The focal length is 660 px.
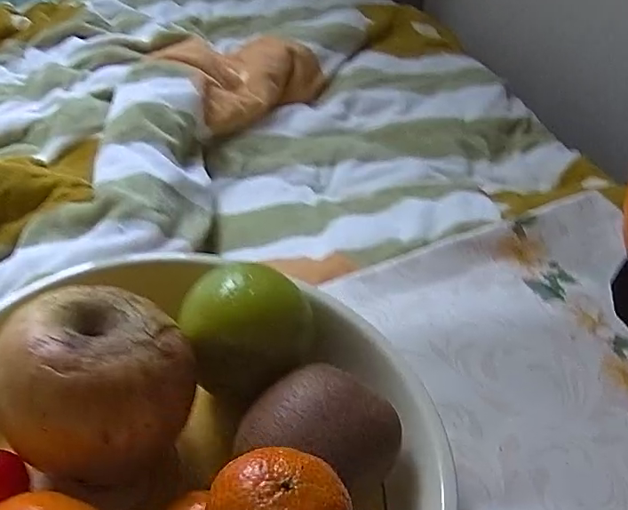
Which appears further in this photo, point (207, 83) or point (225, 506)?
point (207, 83)

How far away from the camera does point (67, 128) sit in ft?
2.325

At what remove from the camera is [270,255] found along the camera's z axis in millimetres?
585

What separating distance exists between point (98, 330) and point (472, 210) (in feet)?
1.534

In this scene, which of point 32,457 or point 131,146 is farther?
point 131,146

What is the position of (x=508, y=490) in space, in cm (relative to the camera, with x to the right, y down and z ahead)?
(8.1, 9.3, 25.0)

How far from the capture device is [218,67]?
79.9cm

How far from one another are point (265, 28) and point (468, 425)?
0.827 meters

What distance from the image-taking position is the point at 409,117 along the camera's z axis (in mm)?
816

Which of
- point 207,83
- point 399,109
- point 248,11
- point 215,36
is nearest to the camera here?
point 207,83

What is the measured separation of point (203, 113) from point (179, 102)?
36mm

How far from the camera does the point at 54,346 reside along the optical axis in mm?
190

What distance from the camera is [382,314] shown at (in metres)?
0.321

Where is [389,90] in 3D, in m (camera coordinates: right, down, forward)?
(0.100, -0.221, 0.863)

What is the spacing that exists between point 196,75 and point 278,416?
0.612 m

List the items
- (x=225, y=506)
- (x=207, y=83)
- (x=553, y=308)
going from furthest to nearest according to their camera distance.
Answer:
(x=207, y=83) → (x=553, y=308) → (x=225, y=506)

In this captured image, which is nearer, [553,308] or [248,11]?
[553,308]

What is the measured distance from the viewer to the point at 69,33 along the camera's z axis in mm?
879

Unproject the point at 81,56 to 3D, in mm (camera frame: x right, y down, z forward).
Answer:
(-304, -278, 830)

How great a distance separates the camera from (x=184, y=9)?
101.0cm

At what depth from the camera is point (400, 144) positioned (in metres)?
0.780

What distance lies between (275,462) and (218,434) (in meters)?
0.113

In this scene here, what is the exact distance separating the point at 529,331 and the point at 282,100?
56.9 cm
